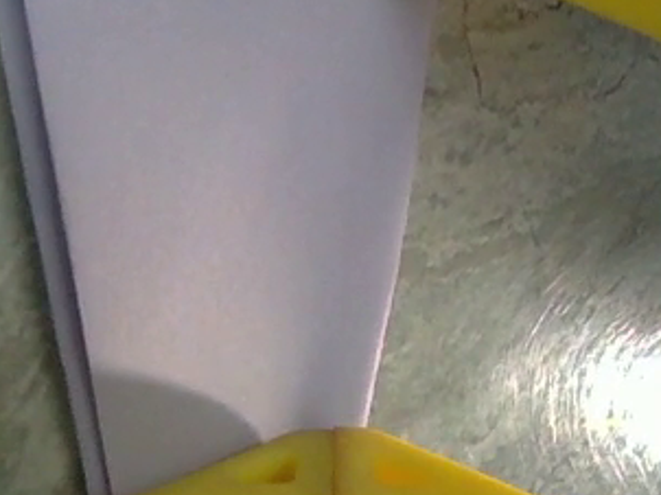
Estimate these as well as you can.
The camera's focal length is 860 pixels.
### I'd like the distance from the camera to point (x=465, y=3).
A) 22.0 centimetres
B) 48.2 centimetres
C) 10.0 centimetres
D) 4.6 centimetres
C

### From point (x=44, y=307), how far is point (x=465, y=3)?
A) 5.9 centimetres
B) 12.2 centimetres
A

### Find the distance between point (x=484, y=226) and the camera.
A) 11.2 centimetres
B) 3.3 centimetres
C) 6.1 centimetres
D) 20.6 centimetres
A

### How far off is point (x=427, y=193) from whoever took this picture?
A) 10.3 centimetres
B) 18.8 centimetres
A

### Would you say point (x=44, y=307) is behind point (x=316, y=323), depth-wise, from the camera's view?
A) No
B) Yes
A

